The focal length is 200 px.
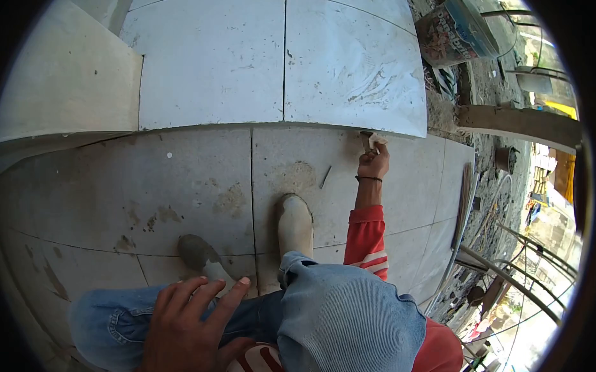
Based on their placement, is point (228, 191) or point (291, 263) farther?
point (228, 191)

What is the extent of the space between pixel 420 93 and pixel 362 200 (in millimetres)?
458

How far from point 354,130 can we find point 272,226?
0.367m

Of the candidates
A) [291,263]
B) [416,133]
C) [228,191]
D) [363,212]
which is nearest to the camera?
[291,263]

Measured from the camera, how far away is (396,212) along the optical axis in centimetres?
66.8

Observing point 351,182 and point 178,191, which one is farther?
point 351,182

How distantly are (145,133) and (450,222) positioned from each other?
1383mm

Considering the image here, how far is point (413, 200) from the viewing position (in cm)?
68.9

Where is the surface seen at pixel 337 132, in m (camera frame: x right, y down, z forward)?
(0.113, -0.151, 0.537)

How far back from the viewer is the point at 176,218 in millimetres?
464

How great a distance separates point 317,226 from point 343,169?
0.186m

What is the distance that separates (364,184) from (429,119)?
43.8 centimetres

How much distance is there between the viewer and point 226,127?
0.453 metres

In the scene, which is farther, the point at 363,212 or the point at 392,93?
the point at 392,93

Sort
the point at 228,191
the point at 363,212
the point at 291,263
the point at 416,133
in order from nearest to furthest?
the point at 291,263 < the point at 363,212 < the point at 228,191 < the point at 416,133

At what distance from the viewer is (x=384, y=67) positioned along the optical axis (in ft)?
1.562

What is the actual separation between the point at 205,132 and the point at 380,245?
499mm

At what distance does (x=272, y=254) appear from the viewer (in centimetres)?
56.2

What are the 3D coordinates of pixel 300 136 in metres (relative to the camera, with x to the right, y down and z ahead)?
(0.008, -0.132, 0.512)

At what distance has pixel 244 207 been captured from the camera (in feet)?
1.679

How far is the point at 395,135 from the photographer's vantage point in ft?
1.940

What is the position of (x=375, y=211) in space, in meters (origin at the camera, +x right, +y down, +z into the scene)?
(0.182, 0.059, 0.432)

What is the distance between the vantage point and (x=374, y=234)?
0.407 meters
